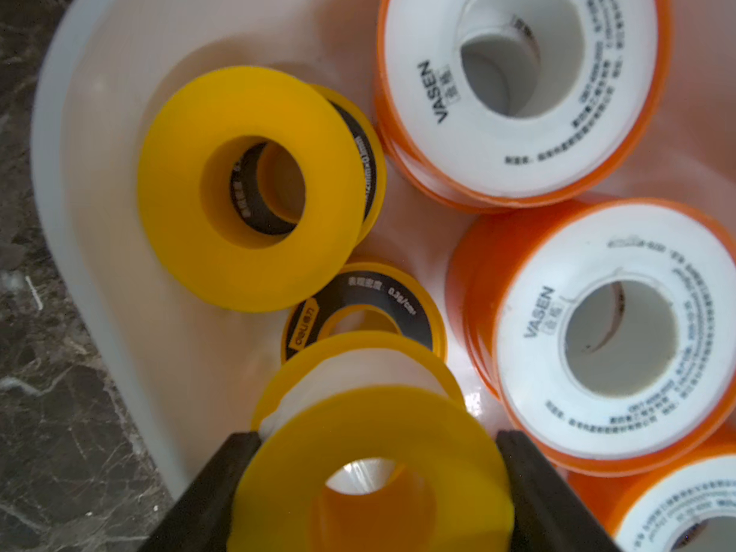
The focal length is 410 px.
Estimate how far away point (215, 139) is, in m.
0.101
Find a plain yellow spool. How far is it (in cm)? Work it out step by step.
Pixel: (249, 271)
Opposite edges: (137, 189), (365, 189)
Span in the image = 365 - 137 = 228 px
True span ≈ 5.7 cm
Distance = focal length × true span / span in the image = 410 × 5.7 / 228 = 10.2 cm
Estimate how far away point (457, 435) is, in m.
0.080
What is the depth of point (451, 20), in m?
0.094
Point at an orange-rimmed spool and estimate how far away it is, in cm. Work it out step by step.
Pixel: (629, 328)
Opposite edges: (583, 201), (633, 474)
Span in the image = √((633 - 583)² + (474 - 201)²) = 278 px
True span ≈ 7.3 cm
Distance = focal length × true span / span in the image = 410 × 7.3 / 278 = 10.8 cm
